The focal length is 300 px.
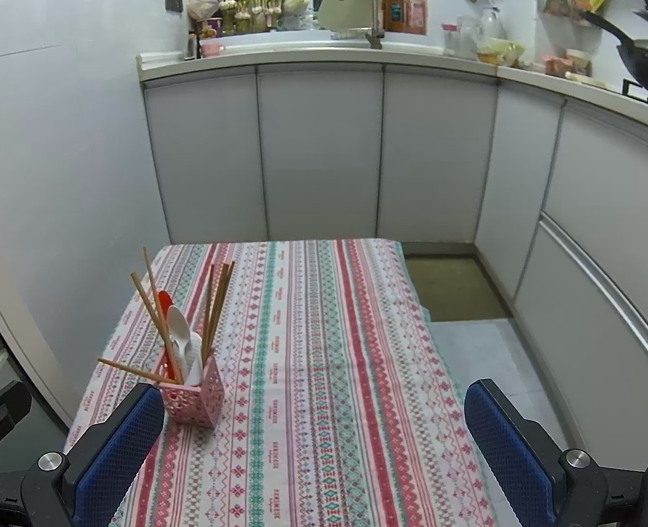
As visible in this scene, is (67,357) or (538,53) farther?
(538,53)

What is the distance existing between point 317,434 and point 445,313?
30.96 inches

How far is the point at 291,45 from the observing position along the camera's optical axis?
134.8cm

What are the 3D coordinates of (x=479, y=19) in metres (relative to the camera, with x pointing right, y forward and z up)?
(0.766, 1.272, 1.200)

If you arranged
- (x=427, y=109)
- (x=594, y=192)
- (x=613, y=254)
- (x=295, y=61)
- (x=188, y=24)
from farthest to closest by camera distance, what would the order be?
(x=188, y=24) → (x=427, y=109) → (x=295, y=61) → (x=594, y=192) → (x=613, y=254)

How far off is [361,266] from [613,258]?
596 mm

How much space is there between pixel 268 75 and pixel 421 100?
513 millimetres

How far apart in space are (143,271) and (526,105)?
1354 mm

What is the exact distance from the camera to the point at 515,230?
1.040m

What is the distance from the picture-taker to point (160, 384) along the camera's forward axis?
0.387 metres

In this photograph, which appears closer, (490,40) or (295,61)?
(295,61)

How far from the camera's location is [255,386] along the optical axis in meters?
0.508

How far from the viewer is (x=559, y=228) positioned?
79.3 cm

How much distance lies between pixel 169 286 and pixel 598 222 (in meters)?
0.996

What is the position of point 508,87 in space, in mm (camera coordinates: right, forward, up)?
(635, 965, 608)

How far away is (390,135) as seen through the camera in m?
1.128

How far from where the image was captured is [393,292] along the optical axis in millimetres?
708

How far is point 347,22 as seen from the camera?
119.9cm

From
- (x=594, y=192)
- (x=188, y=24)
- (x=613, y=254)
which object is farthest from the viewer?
(x=188, y=24)

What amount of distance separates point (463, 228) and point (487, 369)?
647 mm

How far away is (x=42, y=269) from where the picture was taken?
56.1cm

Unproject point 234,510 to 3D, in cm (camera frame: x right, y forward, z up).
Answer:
(-11.0, 34.1, -30.4)

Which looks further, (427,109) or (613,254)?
(427,109)
